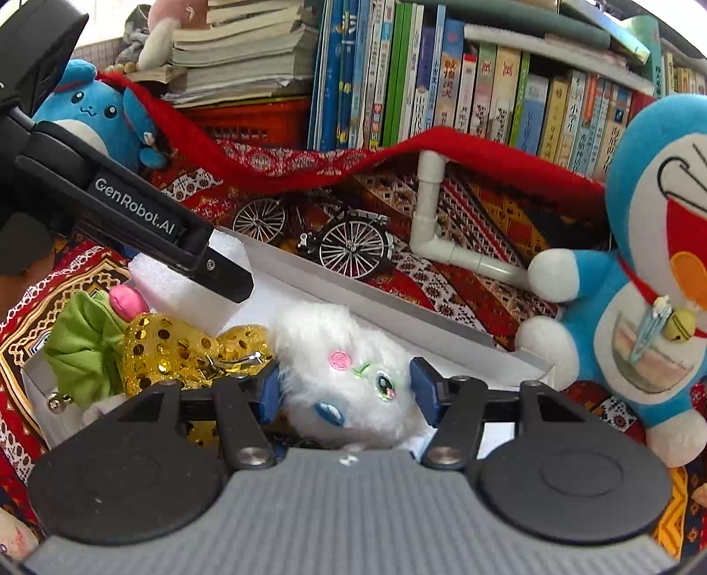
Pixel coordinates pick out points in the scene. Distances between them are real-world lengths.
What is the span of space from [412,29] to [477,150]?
0.472ft

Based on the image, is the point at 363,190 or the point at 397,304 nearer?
the point at 397,304

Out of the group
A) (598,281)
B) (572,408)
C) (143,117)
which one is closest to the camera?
(572,408)

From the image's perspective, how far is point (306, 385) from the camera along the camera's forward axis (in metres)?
0.11

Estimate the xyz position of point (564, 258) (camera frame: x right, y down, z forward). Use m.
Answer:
(0.148, -0.016, 0.191)

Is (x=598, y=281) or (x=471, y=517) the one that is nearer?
(x=471, y=517)

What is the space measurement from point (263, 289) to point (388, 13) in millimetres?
290

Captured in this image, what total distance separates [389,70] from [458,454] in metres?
0.33

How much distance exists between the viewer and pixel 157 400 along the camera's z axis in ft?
0.25

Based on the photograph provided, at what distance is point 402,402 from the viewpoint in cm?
11.7

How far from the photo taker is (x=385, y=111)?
0.31 m

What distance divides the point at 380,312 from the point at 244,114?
26.3 cm

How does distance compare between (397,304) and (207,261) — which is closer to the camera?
(207,261)

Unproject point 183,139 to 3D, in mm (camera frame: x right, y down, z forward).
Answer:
(-192, -165, 322)

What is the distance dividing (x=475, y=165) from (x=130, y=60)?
527mm

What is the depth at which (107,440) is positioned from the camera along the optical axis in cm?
5.0

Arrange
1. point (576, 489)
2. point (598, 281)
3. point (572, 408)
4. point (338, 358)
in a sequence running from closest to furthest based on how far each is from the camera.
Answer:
1. point (576, 489)
2. point (572, 408)
3. point (338, 358)
4. point (598, 281)

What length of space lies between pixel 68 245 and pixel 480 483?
0.49 m

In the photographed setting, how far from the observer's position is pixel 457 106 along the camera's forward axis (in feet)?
0.94

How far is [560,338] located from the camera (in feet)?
0.61

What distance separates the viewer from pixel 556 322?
19.2cm

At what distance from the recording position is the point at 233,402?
3.06 inches

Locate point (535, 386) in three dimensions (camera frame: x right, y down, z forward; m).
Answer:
(0.054, 0.031, 0.081)
